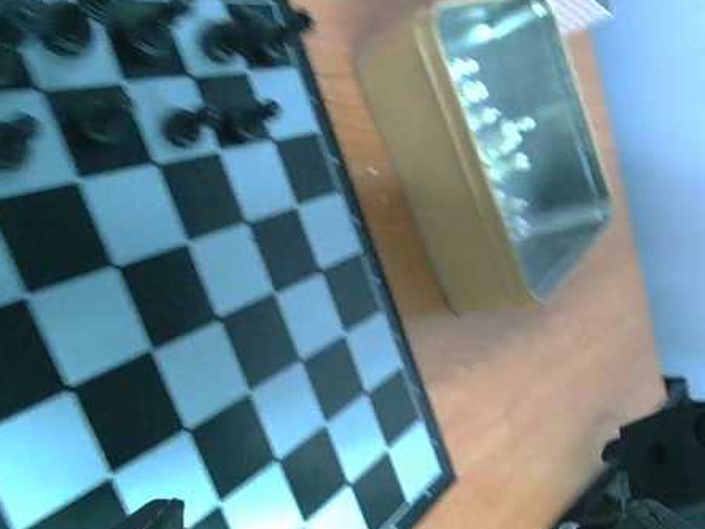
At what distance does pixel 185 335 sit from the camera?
239 mm

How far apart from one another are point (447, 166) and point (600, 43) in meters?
0.504

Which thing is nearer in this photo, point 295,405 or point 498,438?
point 295,405

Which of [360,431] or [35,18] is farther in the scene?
[360,431]

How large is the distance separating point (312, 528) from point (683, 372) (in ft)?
2.065

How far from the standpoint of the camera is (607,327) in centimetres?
57.9

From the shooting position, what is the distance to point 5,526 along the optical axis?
184mm

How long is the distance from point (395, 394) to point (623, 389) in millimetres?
363

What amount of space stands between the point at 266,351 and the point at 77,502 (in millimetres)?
93

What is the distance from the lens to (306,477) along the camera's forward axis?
0.875 feet

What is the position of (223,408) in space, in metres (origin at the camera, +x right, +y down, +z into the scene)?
(-0.050, 0.057, 0.244)

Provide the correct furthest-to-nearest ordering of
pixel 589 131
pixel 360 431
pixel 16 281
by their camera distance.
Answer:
pixel 589 131
pixel 360 431
pixel 16 281

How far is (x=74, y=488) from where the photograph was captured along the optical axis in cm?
19.9

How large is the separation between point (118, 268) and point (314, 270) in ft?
0.310

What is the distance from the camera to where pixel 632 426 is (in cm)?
15.7

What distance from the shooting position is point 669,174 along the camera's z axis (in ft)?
2.338

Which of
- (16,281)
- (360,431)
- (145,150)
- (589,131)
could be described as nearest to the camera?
(16,281)

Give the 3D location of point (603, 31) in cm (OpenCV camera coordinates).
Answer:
(30.1, -27.8, 74.3)

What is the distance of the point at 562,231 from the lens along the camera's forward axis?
0.495 metres

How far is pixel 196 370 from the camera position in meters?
0.239

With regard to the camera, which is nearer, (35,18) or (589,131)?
(35,18)

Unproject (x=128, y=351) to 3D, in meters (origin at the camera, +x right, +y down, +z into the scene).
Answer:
(-0.078, 0.031, 0.221)

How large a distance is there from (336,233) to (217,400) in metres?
0.106
